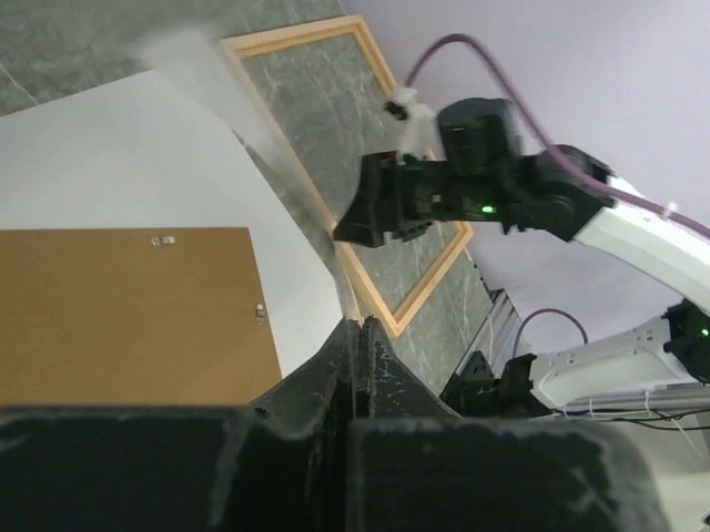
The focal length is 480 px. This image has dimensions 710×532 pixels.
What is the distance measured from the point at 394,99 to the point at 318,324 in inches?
10.90

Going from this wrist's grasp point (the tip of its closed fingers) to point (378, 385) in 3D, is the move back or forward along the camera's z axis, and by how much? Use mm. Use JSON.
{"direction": "back", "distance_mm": 60}

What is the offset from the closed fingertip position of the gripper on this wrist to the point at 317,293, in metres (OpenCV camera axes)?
(-0.048, 0.016, 0.458)

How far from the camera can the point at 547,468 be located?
3.1 centimetres

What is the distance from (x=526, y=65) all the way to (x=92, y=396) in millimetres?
738

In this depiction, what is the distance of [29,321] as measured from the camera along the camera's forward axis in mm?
384

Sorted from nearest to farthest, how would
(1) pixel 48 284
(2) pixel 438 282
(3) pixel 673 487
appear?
(1) pixel 48 284, (2) pixel 438 282, (3) pixel 673 487

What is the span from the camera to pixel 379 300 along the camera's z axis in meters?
0.660

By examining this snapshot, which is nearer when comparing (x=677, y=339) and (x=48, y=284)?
(x=48, y=284)

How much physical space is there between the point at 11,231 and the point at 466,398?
1.996 feet

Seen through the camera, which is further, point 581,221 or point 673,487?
point 673,487

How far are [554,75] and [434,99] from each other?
0.686 feet

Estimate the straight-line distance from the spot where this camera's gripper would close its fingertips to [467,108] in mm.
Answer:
341

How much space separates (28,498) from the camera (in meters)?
0.032

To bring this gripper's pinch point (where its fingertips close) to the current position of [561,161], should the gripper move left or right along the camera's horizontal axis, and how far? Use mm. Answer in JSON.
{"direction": "right", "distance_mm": 186}

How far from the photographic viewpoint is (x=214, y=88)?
57.6 centimetres

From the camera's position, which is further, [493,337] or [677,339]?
[493,337]

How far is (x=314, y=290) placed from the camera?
23.80 inches

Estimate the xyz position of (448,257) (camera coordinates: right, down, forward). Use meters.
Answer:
(0.164, -0.014, 0.825)

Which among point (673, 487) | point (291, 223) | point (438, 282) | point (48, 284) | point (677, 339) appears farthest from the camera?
point (673, 487)

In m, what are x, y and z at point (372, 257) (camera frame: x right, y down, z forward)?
(0.026, -0.012, 0.699)

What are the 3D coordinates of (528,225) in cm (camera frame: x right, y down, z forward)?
(16.7, -3.9, 45.0)

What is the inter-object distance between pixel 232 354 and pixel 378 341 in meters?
0.409

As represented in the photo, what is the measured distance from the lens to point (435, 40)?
80.5 cm

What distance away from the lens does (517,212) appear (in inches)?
17.57

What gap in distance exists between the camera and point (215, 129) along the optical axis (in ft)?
1.841

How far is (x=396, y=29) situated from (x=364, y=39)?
0.201 ft
